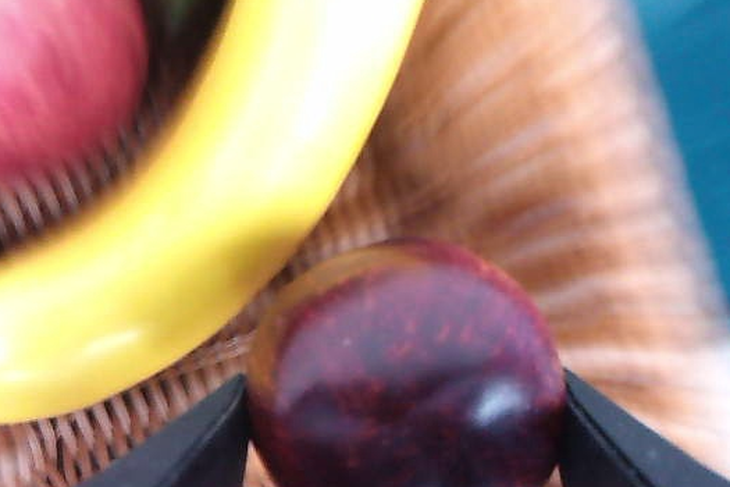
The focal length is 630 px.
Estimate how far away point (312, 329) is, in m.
0.100
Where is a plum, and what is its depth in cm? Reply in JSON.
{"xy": [408, 405], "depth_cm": 9.3}
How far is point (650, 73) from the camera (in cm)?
20.9
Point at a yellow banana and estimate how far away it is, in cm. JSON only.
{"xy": [214, 181], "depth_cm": 14.0}
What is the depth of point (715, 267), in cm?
20.6
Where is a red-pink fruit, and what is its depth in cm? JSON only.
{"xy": [32, 35], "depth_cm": 12.2}
